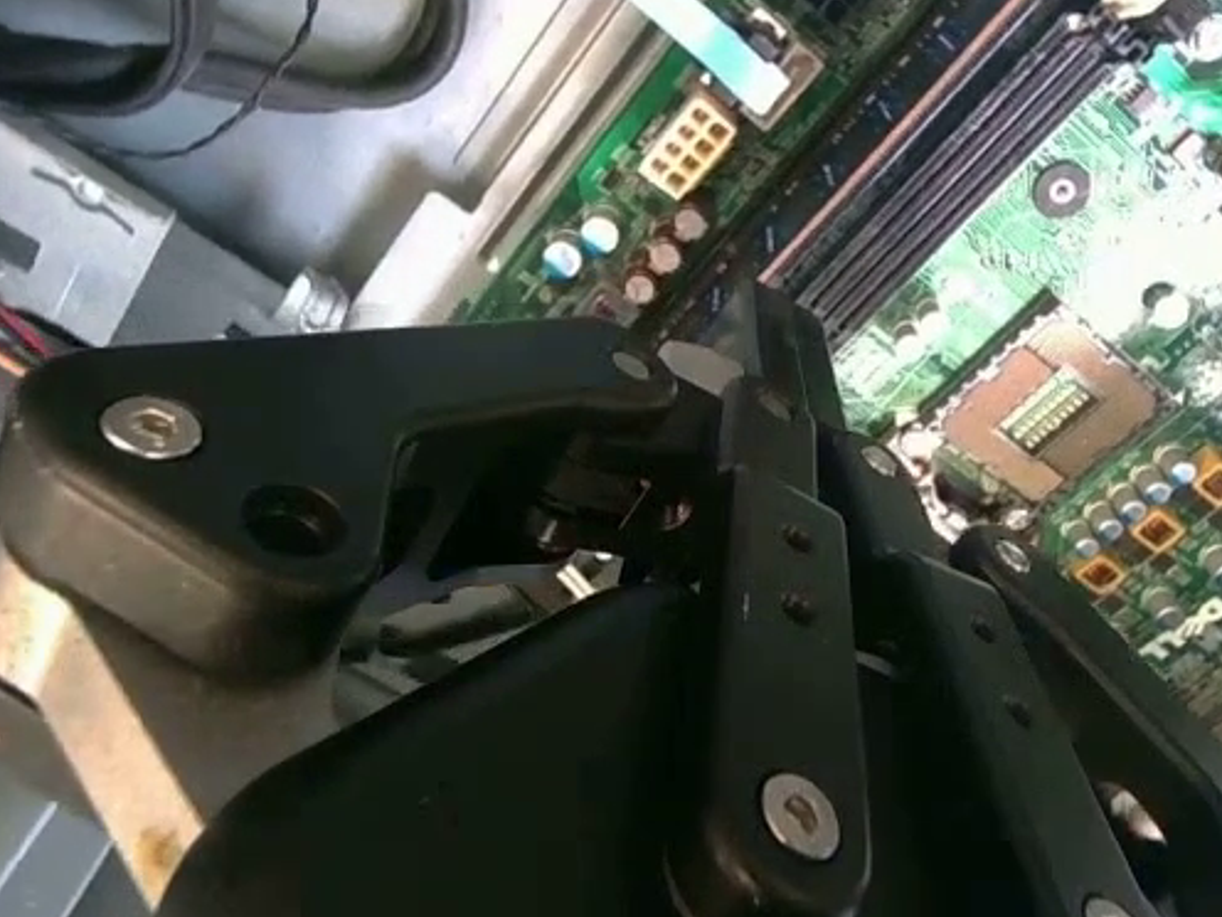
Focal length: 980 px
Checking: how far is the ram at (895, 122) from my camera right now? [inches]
Around 6.4 in.
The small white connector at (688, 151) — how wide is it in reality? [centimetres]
Around 1.2 cm.
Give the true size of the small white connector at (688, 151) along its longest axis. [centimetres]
Around 2.0 cm.
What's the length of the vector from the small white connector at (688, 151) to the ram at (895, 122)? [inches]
Around 1.7 in.
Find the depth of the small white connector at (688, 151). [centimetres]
Around 18.7 cm.
